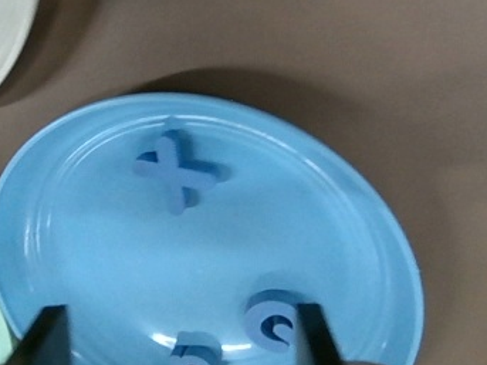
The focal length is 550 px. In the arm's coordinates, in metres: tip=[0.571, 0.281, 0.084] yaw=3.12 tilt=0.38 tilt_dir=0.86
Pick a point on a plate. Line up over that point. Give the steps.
Plate: pixel (173, 215)
Where the gripper would land: (239, 187)
Gap right in the image ≈ -0.029 m
Gap up in the image ≈ -0.015 m
Image right, in the arm's axes = (cos(yaw), sin(yaw)) = (cos(3.12), sin(3.12)) = (-1.000, 0.022)
Image up, in the arm's axes = (-sin(yaw), cos(yaw)) = (-0.022, -1.000)
Move = gap right × image right + gap up × image up = -0.029 × (-1.000, 0.022) + (-0.015) × (-0.022, -1.000) = (0.029, 0.014) m
Target = tip + move = (0.571, 0.281) + (0.029, 0.014) = (0.600, 0.295) m
Distance to move = √(0.029² + 0.014²) = 0.032 m
Lined up to begin with (within 0.02 m)? 0.032 ≥ 0.02, so no
